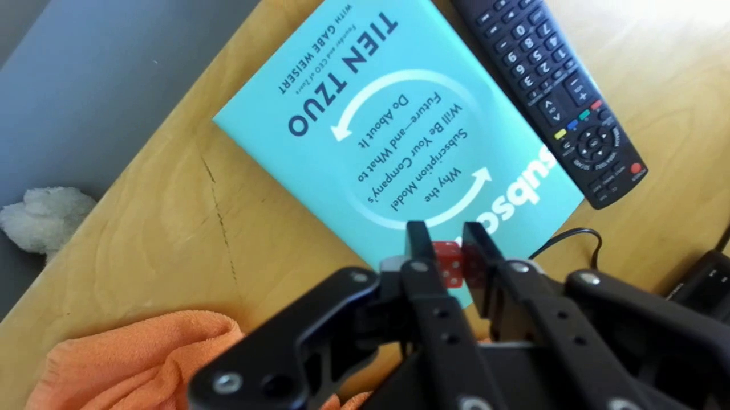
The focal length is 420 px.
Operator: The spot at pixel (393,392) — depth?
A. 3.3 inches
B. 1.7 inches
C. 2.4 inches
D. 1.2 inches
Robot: A. 3.3 inches
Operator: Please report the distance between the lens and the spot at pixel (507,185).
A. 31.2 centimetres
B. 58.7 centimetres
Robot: A. 31.2 centimetres
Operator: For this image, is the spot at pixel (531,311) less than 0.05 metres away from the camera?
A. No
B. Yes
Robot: A. No
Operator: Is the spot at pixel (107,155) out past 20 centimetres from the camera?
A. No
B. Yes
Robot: B. Yes
